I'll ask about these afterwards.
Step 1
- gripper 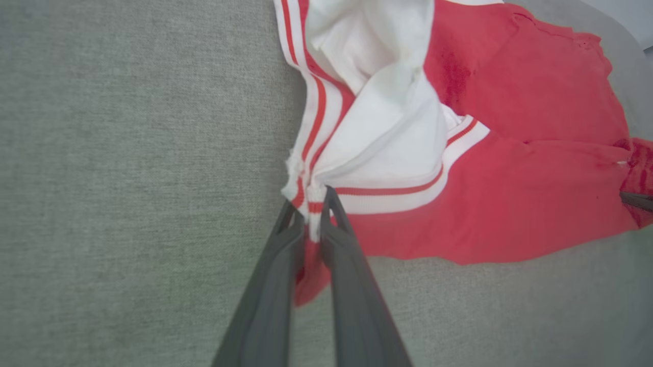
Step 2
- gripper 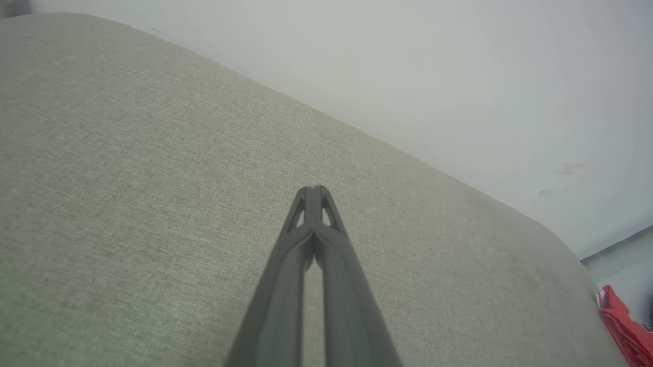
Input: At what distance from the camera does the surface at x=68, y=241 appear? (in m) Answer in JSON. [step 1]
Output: {"result_m": 0.106}
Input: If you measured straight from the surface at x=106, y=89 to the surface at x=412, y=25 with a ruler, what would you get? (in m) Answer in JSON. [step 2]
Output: {"result_m": 0.512}
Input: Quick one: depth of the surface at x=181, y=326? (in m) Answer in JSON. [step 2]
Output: {"result_m": 0.141}
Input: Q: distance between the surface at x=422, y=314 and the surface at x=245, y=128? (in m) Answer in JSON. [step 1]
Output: {"result_m": 0.157}
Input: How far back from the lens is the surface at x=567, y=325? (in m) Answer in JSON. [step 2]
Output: {"result_m": 0.311}
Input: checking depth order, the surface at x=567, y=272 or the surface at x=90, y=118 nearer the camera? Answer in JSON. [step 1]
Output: {"result": "surface at x=90, y=118"}
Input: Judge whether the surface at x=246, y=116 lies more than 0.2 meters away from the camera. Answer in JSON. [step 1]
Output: {"result": false}
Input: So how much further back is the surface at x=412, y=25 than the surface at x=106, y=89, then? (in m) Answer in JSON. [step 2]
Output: {"result_m": 0.255}
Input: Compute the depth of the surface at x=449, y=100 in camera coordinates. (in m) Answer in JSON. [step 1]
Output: {"result_m": 0.183}
